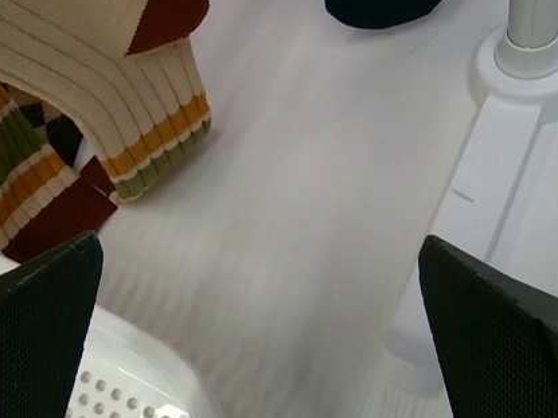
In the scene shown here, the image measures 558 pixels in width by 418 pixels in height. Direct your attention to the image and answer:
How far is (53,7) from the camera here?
0.657 ft

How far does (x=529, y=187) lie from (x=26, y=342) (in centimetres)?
25.4

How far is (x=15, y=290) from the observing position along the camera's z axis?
0.10 m

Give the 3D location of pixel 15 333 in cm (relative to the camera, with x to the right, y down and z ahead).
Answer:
(-5.0, 2.4, 10.0)

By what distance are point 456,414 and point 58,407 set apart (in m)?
0.09

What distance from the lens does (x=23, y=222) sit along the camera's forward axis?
334 mm

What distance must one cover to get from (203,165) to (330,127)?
8.7cm

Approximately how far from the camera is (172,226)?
1.098ft

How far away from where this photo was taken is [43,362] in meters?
0.11

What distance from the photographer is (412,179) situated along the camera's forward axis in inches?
11.81

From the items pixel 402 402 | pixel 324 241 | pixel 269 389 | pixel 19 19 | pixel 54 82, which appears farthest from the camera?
pixel 324 241

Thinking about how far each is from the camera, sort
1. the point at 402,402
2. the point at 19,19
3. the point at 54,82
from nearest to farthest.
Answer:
1. the point at 19,19
2. the point at 54,82
3. the point at 402,402

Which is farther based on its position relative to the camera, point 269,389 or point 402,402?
point 269,389

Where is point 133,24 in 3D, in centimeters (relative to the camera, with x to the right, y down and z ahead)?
(-6.5, -8.2, 23.0)

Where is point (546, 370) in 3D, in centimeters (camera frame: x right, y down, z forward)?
(4.2, 2.5, 8.4)

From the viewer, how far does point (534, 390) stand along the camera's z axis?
0.290 feet

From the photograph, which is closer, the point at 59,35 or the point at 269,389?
the point at 59,35

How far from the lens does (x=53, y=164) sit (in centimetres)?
35.5

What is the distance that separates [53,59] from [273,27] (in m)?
0.21

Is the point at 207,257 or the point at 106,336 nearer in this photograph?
the point at 106,336

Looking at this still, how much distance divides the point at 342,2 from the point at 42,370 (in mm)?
277

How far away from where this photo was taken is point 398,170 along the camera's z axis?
1.000ft

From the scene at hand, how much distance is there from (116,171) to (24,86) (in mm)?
86
